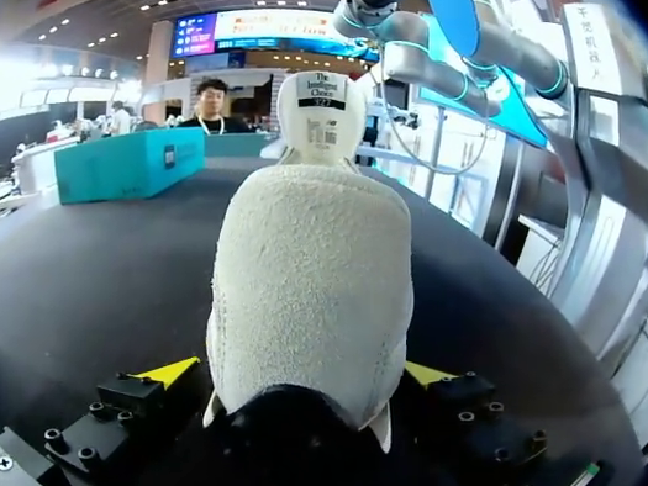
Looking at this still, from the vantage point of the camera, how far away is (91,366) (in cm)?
10.5

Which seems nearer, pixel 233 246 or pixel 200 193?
pixel 233 246

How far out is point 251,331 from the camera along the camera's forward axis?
0.224 feet

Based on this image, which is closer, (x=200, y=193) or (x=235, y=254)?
(x=235, y=254)

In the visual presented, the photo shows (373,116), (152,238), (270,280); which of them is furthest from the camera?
(373,116)

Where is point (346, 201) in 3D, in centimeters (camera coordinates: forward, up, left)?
(7.3, 1.2, -0.6)

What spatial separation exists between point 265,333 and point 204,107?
5.775 ft

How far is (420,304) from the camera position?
0.745 feet

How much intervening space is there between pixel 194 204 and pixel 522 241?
2061mm

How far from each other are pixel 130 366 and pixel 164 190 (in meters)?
0.471

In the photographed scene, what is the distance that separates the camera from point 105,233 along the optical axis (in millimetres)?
277

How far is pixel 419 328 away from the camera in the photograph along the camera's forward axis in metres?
0.195

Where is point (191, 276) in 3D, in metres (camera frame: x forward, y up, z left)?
(0.220, -0.030, 0.123)

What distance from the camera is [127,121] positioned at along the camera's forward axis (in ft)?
10.120

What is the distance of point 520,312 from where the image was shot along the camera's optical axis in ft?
0.751

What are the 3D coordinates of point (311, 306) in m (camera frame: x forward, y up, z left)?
(0.069, -0.017, 0.003)

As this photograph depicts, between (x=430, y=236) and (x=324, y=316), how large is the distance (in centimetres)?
37.6

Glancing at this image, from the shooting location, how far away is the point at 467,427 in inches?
2.01

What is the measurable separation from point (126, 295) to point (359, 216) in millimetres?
216

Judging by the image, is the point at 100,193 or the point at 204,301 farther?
the point at 100,193

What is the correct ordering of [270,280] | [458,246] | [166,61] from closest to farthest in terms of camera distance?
[270,280], [458,246], [166,61]

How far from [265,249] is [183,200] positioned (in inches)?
17.25

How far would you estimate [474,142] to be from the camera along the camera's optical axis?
3.041 metres
